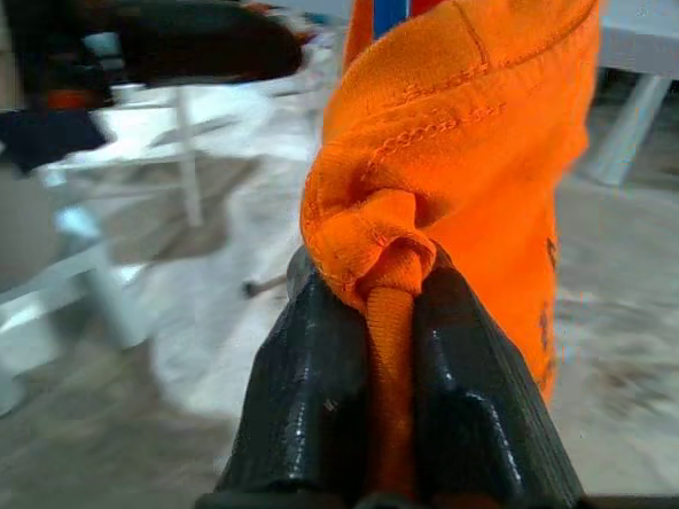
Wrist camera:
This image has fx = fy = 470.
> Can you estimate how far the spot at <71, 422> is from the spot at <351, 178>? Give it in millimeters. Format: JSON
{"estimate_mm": 986}
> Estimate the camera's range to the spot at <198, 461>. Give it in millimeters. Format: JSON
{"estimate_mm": 830}
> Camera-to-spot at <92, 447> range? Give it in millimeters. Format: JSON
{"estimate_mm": 836}
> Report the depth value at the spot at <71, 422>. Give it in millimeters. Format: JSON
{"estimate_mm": 859}
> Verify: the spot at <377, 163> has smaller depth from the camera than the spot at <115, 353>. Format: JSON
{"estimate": true}
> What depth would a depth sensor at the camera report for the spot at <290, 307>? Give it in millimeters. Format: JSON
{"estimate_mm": 69}
